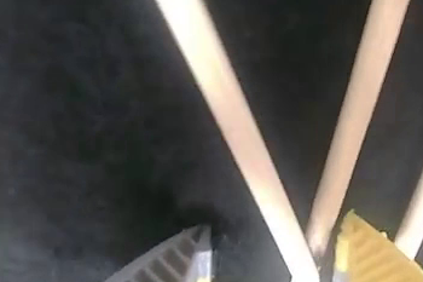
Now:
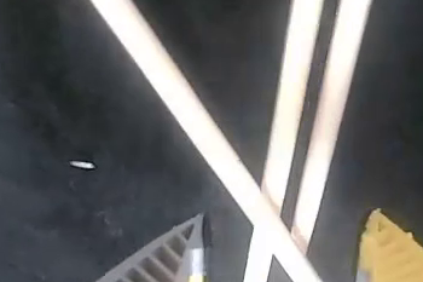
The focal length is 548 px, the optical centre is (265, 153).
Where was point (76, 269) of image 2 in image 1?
out of view
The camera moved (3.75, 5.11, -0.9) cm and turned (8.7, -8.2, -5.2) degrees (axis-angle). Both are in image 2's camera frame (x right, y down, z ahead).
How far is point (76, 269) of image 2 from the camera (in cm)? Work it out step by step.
Same point in image 1: out of view, so can't triangulate
Depth ≈ 14.5 cm
